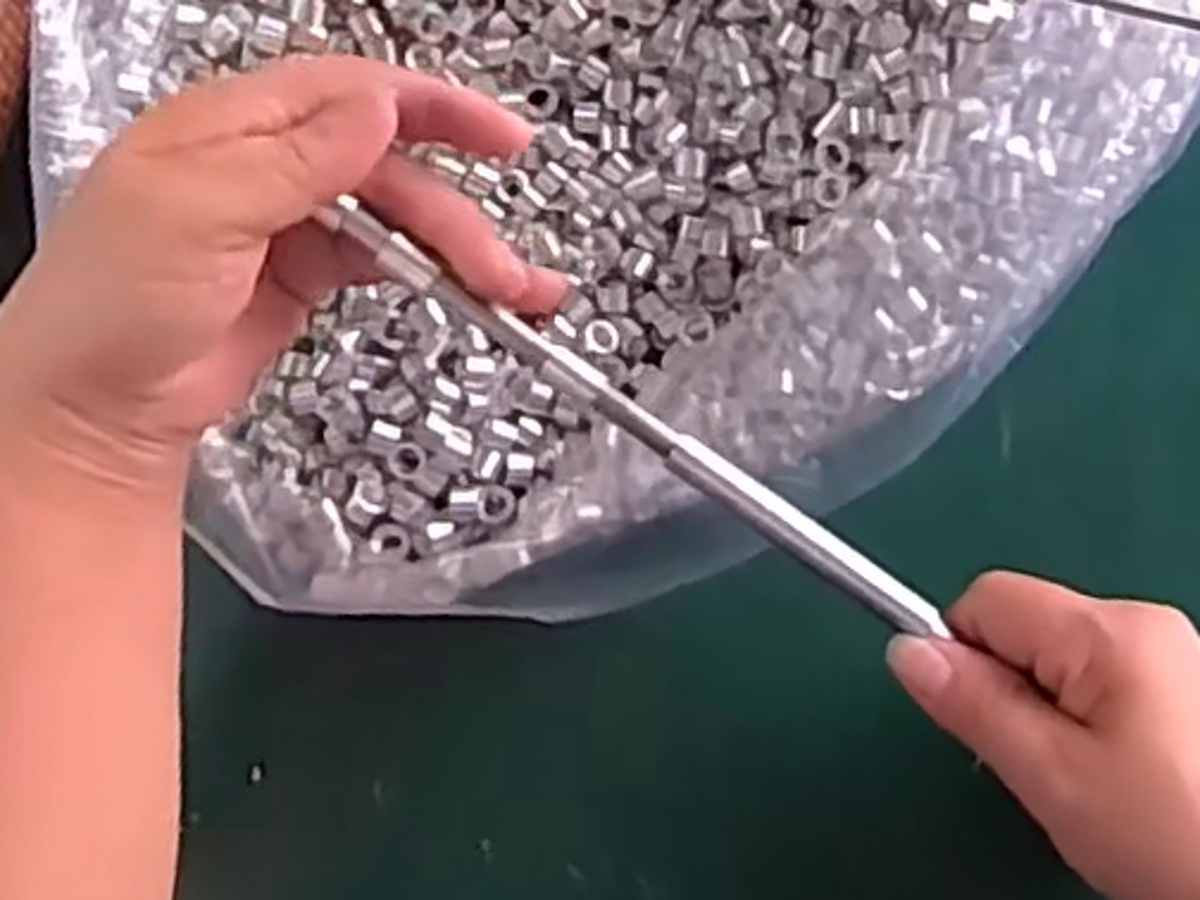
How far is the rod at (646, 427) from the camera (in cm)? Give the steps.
Endpoints: (327, 209), (946, 638)
True size ≈ 20.8 cm
Size in pixels = √((946 − 327)² + (638 − 209)²) = 753 px
Focal length ≈ 1370 px
Depth = focal length × true size ÷ size in pixels = 1370 × 20.8 ÷ 753 = 37.8 cm
